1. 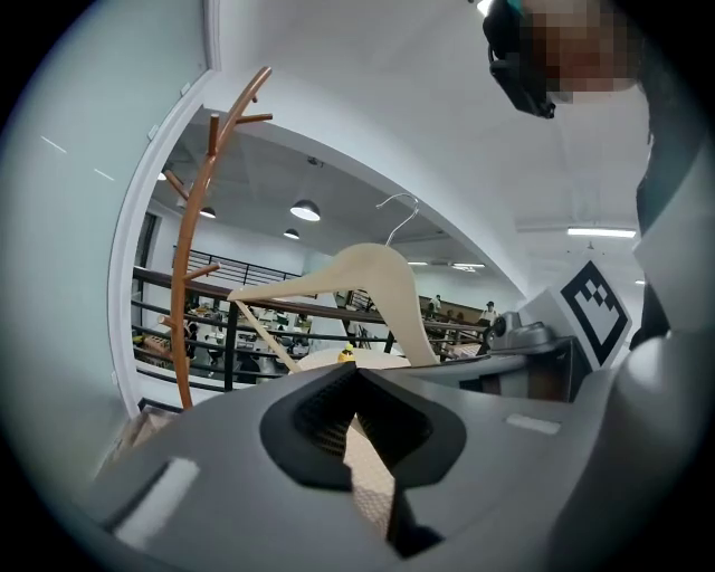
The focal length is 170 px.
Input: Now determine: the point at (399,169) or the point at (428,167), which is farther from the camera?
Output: The point at (428,167).
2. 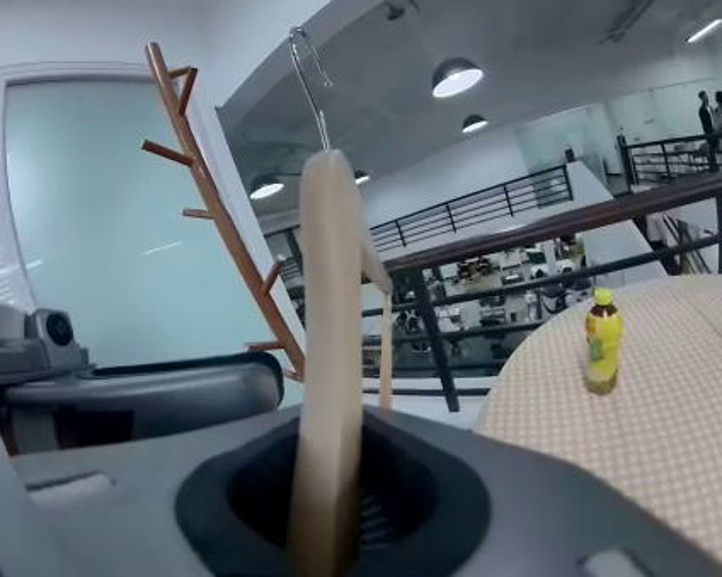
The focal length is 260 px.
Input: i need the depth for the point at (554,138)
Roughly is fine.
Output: About 480 cm.
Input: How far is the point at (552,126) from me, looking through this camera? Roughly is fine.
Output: About 469 cm.
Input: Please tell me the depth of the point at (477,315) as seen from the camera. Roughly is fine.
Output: About 702 cm.
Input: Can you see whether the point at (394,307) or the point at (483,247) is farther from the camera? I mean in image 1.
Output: The point at (483,247).
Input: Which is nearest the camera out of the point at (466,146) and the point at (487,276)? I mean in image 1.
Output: The point at (466,146).
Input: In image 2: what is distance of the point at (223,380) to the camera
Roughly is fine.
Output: About 9 cm.
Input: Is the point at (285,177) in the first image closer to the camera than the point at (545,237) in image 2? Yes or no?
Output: No.
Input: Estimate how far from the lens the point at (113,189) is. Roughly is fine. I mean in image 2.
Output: About 74 cm.
